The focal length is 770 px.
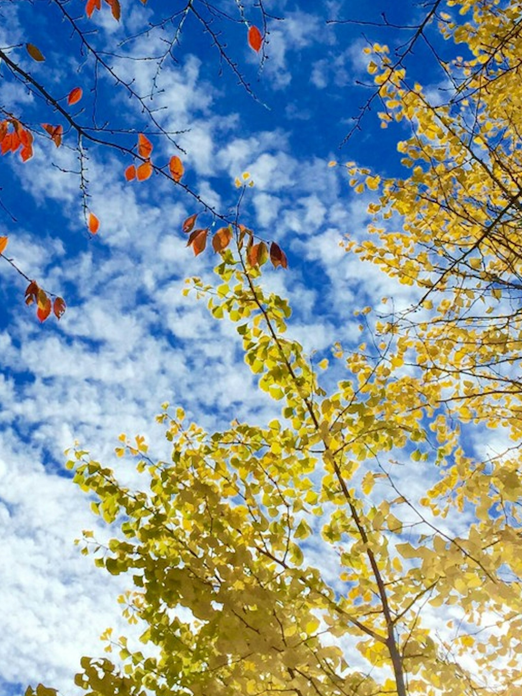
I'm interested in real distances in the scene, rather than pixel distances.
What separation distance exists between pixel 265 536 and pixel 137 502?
0.71 m

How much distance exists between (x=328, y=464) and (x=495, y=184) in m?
1.75

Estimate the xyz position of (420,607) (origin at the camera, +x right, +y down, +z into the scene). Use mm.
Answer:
(663, 1081, 3672)

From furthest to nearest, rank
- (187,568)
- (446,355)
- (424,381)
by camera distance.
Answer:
(446,355), (424,381), (187,568)

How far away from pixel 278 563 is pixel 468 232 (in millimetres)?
3087

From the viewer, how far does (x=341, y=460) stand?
3996mm

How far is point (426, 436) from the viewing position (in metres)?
4.09

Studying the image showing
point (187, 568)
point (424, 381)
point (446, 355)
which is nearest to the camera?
point (187, 568)

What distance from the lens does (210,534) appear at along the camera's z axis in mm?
4161

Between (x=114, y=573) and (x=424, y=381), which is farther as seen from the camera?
(x=424, y=381)

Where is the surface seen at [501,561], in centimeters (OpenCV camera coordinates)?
(91, 79, 331)

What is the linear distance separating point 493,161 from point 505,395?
1.44m

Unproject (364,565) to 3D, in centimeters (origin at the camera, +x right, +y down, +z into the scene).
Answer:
(49, 103, 411)

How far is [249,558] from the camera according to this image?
401 centimetres

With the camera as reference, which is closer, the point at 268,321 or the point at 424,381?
the point at 268,321

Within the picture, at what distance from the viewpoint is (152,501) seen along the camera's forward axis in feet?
14.5

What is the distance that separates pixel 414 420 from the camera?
4848 millimetres

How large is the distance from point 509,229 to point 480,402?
4.06 feet

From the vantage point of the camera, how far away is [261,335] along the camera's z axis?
156 inches

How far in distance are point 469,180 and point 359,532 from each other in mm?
3253

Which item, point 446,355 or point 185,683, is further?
point 446,355

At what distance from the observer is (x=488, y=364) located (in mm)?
5021

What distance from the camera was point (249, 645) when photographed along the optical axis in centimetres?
351
